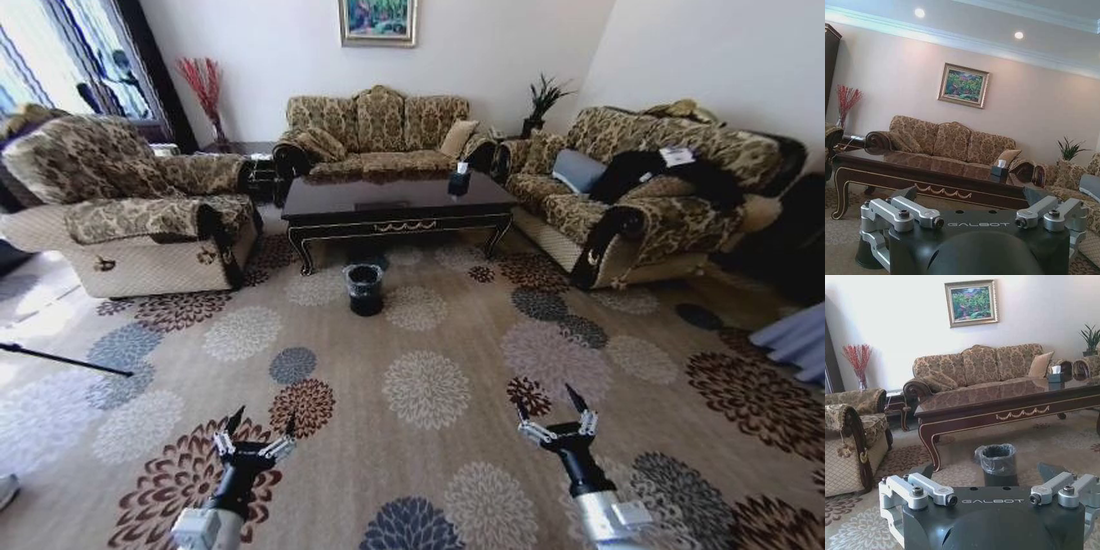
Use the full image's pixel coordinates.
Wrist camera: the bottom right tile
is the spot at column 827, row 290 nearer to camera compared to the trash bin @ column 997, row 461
No.
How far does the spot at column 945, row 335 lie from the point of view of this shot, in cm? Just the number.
365.1
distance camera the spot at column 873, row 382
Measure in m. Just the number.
3.688
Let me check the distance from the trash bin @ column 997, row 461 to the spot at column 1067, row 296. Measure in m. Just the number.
3.647
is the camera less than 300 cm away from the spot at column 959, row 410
Yes.
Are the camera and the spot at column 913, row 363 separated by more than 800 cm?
No.
